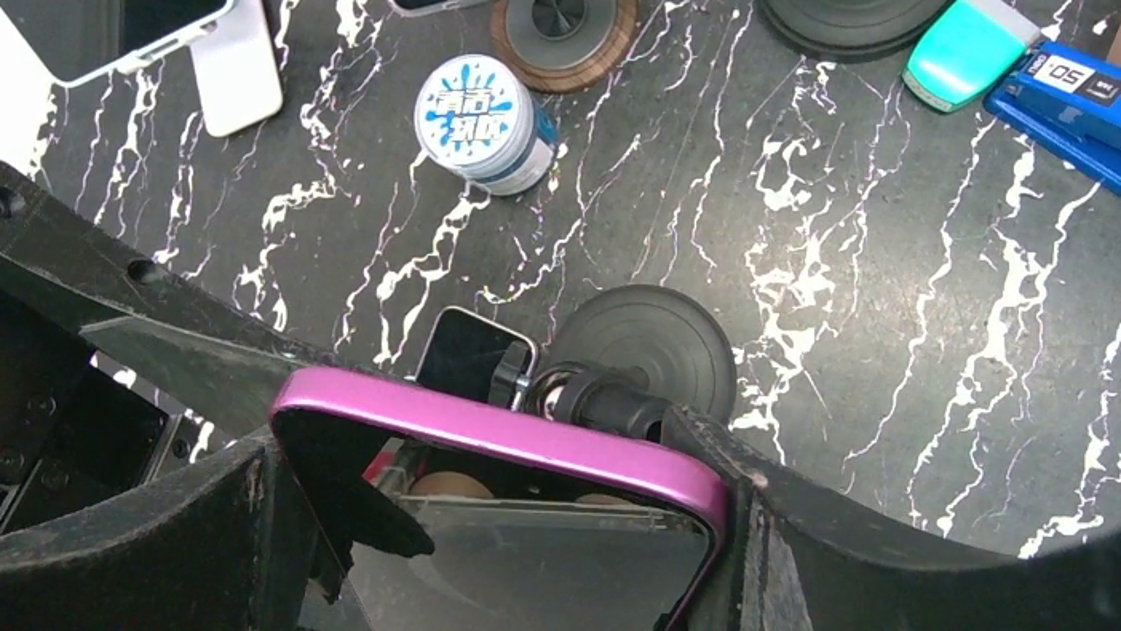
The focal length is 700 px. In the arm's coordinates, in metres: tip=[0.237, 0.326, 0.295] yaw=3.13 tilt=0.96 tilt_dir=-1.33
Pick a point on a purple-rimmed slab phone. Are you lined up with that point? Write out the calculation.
Purple-rimmed slab phone: pixel (511, 553)
Going straight down, the gripper lands at: (498, 418)
Gap right in the picture ≈ 0.013 m
Gap up in the picture ≈ -0.021 m
Picture right, in the arm's axes = (cos(yaw), sin(yaw)) = (cos(3.13), sin(3.13)) = (-1.000, 0.012)
Picture up, in the arm's axes = (-sin(yaw), cos(yaw)) = (-0.012, -1.000)
Move = gap right × picture right + gap up × picture up = 0.013 × (-1.000, 0.012) + (-0.021) × (-0.012, -1.000) = (-0.013, 0.021) m
Goal = tip + move = (0.237, 0.326) + (-0.013, 0.021) = (0.224, 0.347) m
Length of the move = √((-0.013)² + 0.021²) = 0.025 m
Lined up (within 0.02 m)? 0.025 ≥ 0.02, so no
